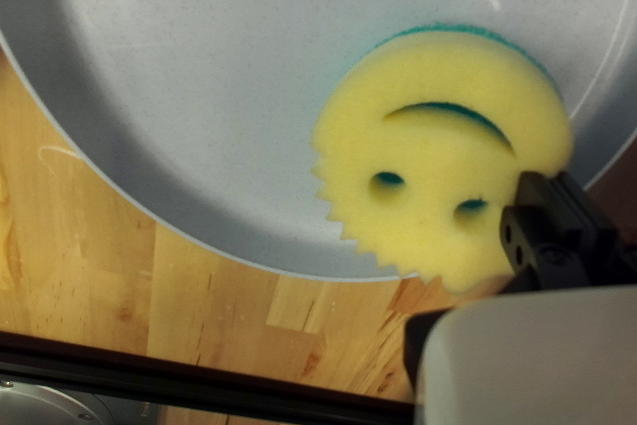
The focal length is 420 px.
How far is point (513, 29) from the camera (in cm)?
17.2
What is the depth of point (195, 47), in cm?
17.1
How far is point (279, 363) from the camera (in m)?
0.30
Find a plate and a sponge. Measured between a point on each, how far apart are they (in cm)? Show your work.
Plate: pixel (197, 141), depth ~ 19.5 cm
Sponge: pixel (441, 157), depth ~ 15.4 cm
Gap in the image plane ~ 10.8 cm
Depth gap = 19.5 - 15.4 = 4.1 cm
Total distance = sqrt(gap in the image plane**2 + depth gap**2) = sqrt(10.8**2 + 4.1**2) = 11.6 cm
